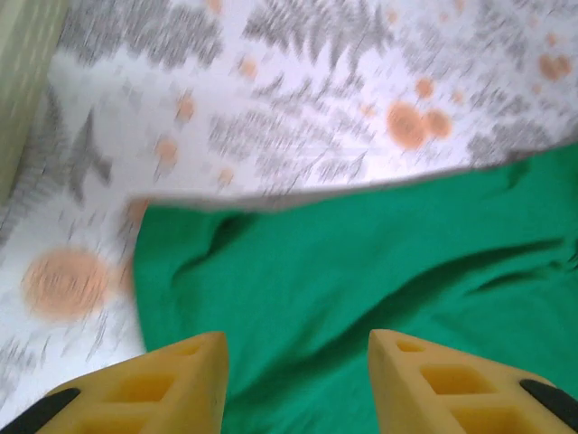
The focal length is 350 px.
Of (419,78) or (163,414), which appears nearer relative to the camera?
(163,414)

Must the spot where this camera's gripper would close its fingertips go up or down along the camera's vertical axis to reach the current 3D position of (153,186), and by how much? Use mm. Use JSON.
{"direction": "up", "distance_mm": 54}

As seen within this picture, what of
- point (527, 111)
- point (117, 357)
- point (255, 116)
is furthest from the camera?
point (527, 111)

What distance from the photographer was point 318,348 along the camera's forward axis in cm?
22.9

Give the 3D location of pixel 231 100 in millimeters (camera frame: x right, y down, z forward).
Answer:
(-45, -86, 259)

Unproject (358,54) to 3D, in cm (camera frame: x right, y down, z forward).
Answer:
(6.1, -14.9, 32.1)

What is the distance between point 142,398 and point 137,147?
18.4 centimetres

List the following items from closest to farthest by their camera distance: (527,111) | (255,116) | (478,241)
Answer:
(255,116) → (478,241) → (527,111)

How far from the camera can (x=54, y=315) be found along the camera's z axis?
0.614 ft

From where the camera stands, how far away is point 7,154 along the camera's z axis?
0.18m

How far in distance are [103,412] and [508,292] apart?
0.34m

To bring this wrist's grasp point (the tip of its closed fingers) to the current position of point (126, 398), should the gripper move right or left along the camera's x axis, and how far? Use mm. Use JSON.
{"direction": "left", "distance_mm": 35}

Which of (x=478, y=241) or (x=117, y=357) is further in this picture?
(x=478, y=241)

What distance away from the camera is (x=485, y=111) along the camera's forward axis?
37.9cm

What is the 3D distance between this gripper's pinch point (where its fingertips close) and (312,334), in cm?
14.3

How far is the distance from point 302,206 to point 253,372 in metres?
0.11

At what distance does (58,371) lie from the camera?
18.2cm

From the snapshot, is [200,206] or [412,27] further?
[412,27]

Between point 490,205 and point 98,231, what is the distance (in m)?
0.33

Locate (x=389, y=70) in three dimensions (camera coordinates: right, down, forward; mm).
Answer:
(93, -140, 333)

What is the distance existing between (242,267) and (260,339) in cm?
4.6

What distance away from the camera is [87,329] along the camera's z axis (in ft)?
0.63

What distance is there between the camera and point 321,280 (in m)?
0.24

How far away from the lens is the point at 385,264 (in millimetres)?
263

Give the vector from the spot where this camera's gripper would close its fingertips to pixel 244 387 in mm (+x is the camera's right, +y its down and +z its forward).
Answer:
(-31, 68, 117)

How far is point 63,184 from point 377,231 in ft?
0.69

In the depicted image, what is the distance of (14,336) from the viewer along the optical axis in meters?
0.18
